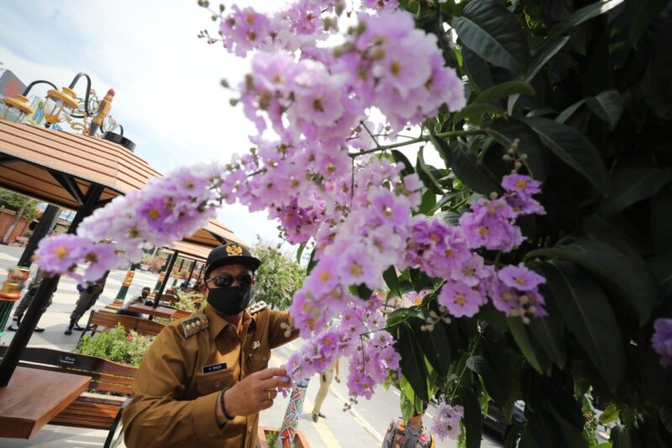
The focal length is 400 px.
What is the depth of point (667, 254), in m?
0.524
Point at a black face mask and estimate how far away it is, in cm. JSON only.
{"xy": [230, 299], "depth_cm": 128.1}
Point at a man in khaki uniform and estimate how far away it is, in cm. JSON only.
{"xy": [211, 365], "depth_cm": 116.1}
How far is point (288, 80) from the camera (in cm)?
44.6
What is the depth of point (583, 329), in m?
0.504
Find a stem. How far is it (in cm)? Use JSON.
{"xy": [418, 141], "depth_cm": 60.7}
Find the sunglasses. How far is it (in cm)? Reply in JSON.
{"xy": [230, 280], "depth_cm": 129.7}
